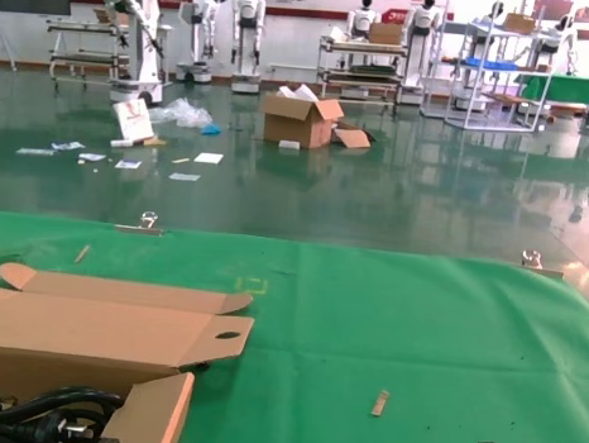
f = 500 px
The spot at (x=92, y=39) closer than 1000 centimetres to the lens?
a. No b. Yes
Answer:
b
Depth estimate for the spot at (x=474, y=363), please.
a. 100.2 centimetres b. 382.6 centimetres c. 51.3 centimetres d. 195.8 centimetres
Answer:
c
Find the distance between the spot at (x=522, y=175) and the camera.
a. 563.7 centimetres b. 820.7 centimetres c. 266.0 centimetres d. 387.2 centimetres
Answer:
d
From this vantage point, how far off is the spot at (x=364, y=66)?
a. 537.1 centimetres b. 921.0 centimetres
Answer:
a
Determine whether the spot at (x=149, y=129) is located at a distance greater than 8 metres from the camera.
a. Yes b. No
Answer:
b
